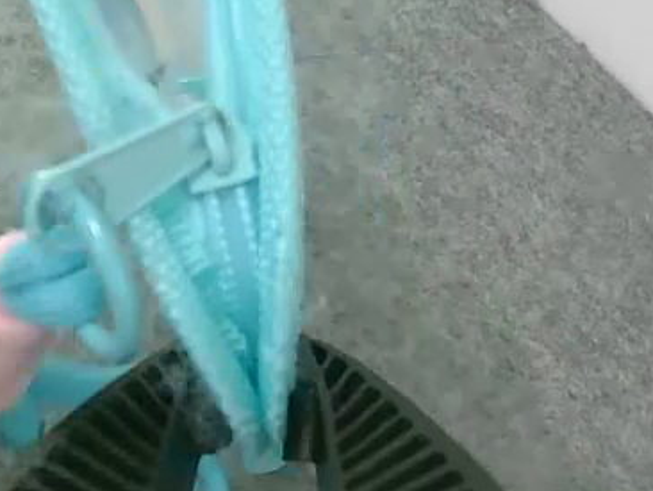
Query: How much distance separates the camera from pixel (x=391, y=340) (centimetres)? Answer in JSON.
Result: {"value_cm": 31.0}
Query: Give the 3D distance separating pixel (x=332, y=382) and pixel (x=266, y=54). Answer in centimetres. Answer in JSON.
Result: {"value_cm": 4.9}
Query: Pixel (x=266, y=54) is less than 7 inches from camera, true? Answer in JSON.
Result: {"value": true}
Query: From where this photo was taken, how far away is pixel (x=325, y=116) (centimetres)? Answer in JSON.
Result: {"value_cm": 34.5}
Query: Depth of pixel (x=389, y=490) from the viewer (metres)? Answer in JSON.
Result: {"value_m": 0.096}
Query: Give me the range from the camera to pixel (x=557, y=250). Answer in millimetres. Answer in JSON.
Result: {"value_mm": 358}
